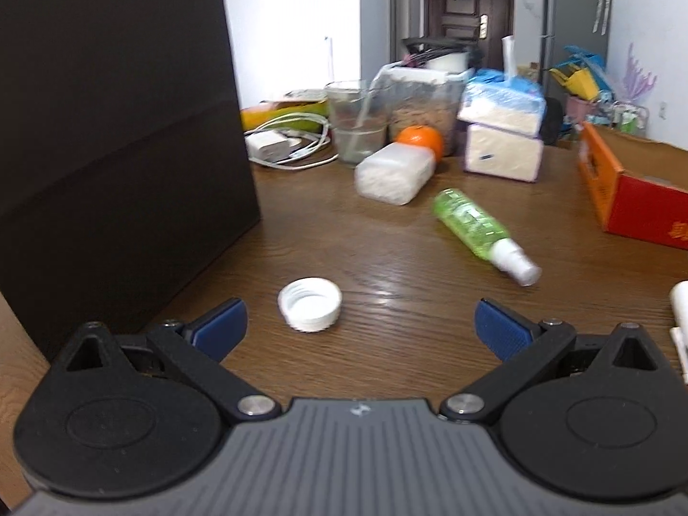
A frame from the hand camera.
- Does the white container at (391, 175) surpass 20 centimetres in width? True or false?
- False.
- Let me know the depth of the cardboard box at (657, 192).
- 27.7 centimetres.
